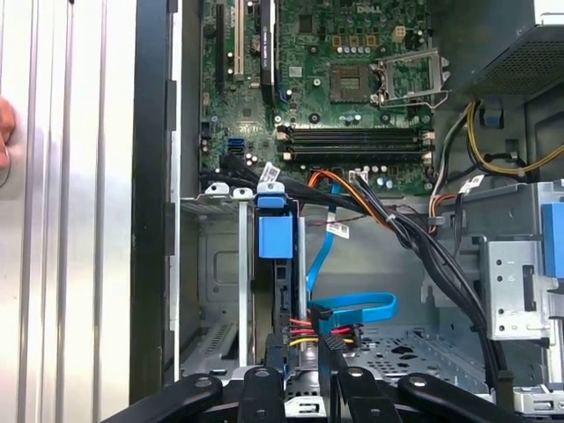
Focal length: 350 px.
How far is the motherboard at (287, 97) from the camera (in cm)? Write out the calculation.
Physical span ≈ 22.5 cm
Edges: (202, 97), (417, 97)
Span in the image = 417 - 202 = 215 px
Distance = focal length × physical span / span in the image = 350 × 22.5 / 215 = 36.6 cm
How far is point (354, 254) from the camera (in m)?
0.382
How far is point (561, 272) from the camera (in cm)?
20.9
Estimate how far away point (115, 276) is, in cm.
37.8
